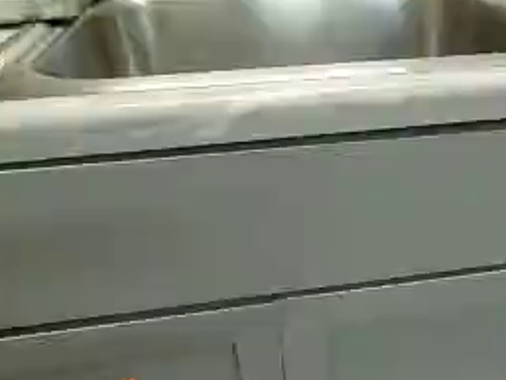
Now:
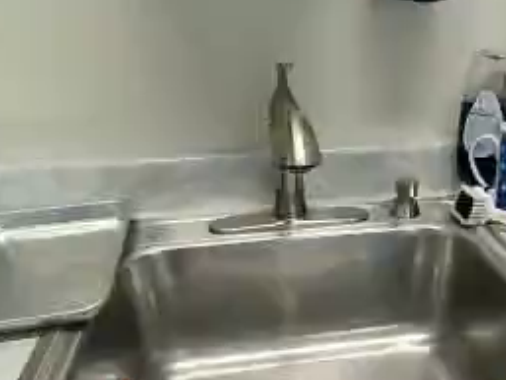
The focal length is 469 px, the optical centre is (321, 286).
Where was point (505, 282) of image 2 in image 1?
[494, 10]
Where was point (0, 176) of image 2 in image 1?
out of view
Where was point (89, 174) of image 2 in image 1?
out of view
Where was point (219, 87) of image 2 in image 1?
out of view
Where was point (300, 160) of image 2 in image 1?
out of view
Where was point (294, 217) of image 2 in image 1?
out of view
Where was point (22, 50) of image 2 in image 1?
out of view
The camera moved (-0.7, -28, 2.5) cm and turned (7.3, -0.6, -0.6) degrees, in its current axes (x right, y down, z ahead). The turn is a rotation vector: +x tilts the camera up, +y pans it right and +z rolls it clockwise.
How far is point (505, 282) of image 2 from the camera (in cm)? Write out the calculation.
In image 1: (494, 10)
Lens distortion: small
Without the rotation = (494, 10) rotated by (-7.3, 0.6, 0.6) degrees = (491, 86)
Parallax in y = 86 - 282 = -196 px
Pixels from centre = 86 - 286 = -200 px
Depth = (focal length * move down - pixels from centre * move ahead) / parallax = (469 * (-28) - (-200) * 2.5) / (-196) = (-13132 - (-500)) / (-196) = -12632 / (-196) = 64.4 cm
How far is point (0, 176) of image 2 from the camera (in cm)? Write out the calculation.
In image 1: out of view, so can't triangulate
Estimated depth: about 73.3 cm
